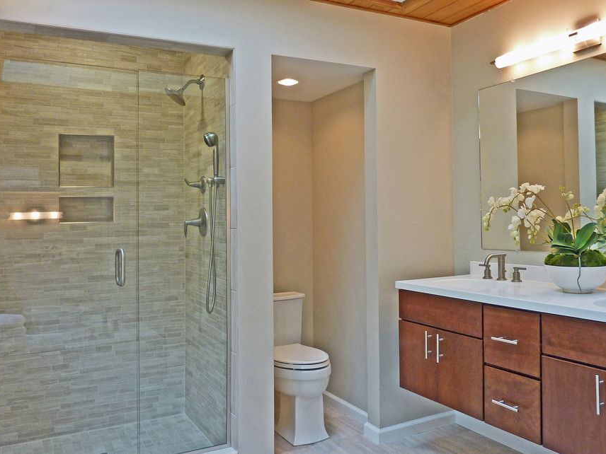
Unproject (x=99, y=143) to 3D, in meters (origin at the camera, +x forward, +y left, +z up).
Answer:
(2.42, 0.93, 0.38)

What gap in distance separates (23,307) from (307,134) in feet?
7.37

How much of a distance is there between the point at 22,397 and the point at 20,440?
186 millimetres

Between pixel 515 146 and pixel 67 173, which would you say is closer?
pixel 67 173

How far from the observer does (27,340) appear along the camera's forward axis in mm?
2308

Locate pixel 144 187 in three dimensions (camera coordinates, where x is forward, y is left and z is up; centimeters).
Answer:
(251, 76, 19)

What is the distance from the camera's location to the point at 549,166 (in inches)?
107

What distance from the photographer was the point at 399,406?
3075 millimetres

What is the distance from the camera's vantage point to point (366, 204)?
3.11 meters

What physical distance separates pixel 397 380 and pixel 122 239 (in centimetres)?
174

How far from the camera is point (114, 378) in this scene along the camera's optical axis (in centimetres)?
246

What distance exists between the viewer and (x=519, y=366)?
2214 millimetres

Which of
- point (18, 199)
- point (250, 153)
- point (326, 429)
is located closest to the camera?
point (18, 199)

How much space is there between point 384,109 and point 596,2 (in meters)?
1.15

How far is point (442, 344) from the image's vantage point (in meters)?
2.62

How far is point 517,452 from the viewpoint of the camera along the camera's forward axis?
2816 millimetres

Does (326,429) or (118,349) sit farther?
(326,429)

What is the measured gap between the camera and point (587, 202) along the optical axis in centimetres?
253

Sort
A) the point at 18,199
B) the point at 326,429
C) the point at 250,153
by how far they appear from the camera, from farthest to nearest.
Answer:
the point at 326,429, the point at 250,153, the point at 18,199

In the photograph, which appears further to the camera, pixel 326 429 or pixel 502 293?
pixel 326 429

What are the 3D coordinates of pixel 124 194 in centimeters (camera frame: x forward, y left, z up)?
(248, 84, 15)

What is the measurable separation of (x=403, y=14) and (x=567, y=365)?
2101 millimetres

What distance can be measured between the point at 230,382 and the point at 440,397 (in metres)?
1.07
